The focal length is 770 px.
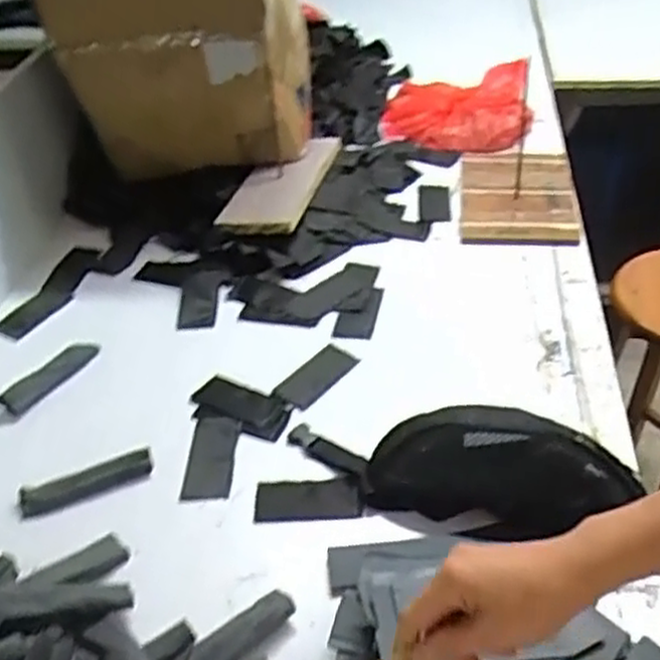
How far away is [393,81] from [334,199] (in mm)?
511

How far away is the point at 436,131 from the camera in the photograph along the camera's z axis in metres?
1.466

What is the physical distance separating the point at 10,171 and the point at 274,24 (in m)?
0.455

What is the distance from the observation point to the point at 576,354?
103.3 centimetres

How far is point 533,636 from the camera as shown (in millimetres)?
476

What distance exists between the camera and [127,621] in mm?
729

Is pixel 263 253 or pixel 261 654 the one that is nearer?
pixel 261 654

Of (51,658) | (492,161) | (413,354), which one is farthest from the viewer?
(492,161)

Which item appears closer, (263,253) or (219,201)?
(263,253)

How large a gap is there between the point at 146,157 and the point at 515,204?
24.69 inches

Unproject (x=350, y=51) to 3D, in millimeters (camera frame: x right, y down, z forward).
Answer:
(41, -555, 1538)

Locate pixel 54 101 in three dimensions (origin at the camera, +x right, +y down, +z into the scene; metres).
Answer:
(-0.426, -0.354, 1.192)

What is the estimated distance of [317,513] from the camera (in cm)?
83.0

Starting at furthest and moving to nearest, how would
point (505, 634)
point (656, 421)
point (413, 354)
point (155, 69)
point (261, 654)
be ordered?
point (656, 421)
point (155, 69)
point (413, 354)
point (261, 654)
point (505, 634)

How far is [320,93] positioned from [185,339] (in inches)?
22.48

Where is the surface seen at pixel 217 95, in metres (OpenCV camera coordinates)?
(-0.171, -0.358, 1.174)

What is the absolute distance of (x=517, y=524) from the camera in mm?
812

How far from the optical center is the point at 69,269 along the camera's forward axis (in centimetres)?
118.5

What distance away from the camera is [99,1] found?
1.022 meters

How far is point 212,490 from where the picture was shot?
33.85 inches

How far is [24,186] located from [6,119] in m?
0.114

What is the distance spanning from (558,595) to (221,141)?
0.974 metres

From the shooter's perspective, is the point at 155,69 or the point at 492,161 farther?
the point at 492,161
